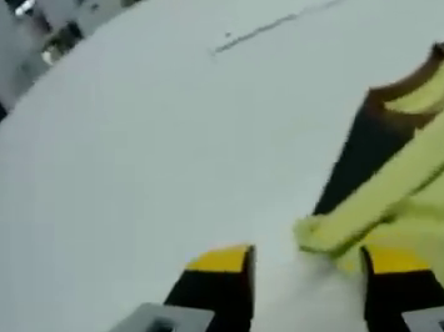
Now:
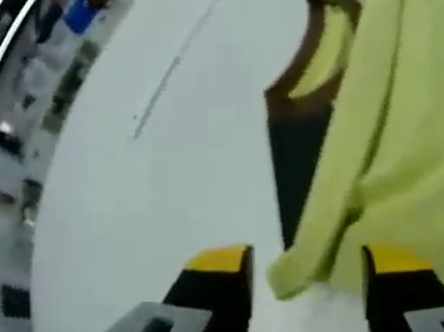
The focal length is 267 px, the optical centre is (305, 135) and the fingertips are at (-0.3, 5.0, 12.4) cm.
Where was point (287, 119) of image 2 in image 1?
[374, 121]
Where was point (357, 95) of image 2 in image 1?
[435, 138]
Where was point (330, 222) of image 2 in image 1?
[368, 215]
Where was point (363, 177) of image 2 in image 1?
[412, 195]
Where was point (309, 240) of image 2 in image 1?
[342, 219]
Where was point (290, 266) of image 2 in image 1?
[315, 230]
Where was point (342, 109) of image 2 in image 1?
[419, 141]
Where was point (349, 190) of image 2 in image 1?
[397, 199]
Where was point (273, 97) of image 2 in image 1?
[372, 97]
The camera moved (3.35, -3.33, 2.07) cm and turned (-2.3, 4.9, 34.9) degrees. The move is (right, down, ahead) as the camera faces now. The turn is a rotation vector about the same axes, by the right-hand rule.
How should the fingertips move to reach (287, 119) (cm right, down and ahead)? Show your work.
In image 1: (374, 121)
Lens distortion: small
Without the rotation = (374, 121) rotated by (2.3, -4.9, -34.9) degrees = (329, 81)
Shift in x = 329 - 287 = 42 px
Pixels from centre = 329 - 305 = 24 px
Depth = (focal length × move right - pixels from centre × move ahead) / shift = (267 × 3.35 - 24 × 2.07) / 42 = (894.45 - 49.68) / 42 = 844.77 / 42 = 20.1 cm
Right of the camera = (x - centre x) × depth / focal length = (287 - 305) × 20.1 / 267 = -1.4 cm
Down from the camera = (y - centre y) × depth / focal length = (119 - 135) × 20.1 / 267 = -1.2 cm
Offset = (right, down, depth) - fingertips = (-1.4, -1.2, 20.1) - (-0.3, 5.0, 12.4) = (-1.1, -6.2, 7.7) cm
Is that point where the fingertips would close? no
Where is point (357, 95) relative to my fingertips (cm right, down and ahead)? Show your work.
In image 1: (435, 138)
Lens distortion: too large to triangulate
Estimated depth ≈ 18.0 cm
Right of the camera = (x - centre x) × depth / focal length = (357 - 305) × 18.0 / 267 = 3.5 cm
Down from the camera = (y - centre y) × depth / focal length = (95 - 135) × 18.0 / 267 = -2.7 cm
Offset = (right, down, depth) - fingertips = (3.5, -2.7, 18.0) - (-0.3, 5.0, 12.4) = (3.8, -7.7, 5.6) cm
Is that point where the fingertips would close? no
